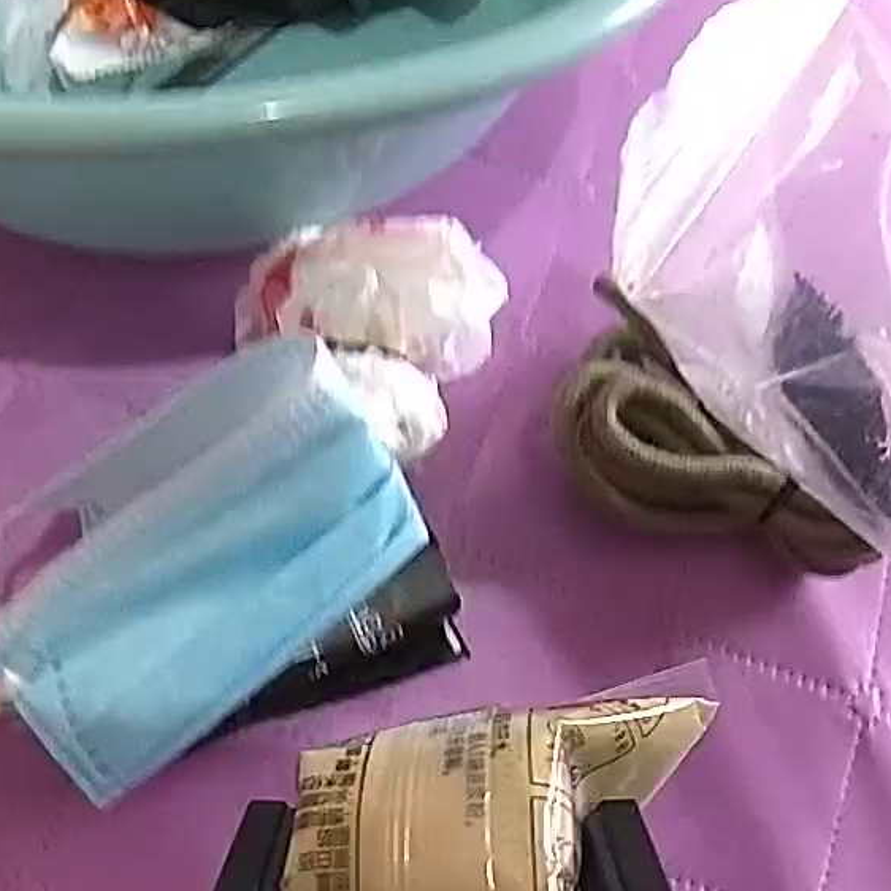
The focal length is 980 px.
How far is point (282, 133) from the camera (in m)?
0.160
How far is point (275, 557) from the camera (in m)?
0.189
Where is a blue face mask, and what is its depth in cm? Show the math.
Position in the image: (252, 509)
Opposite edges: (103, 449), (268, 680)
Size in the image = sqrt((268 - 103)^2 + (680 - 449)^2) = 284 px
True size: about 5.6 cm
Distance from the camera = focal length * true size / size in the image = 980 * 5.6 / 284 = 19.3 cm
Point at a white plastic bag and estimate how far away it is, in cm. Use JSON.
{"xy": [815, 230], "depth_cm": 14.2}
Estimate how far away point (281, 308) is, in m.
0.215
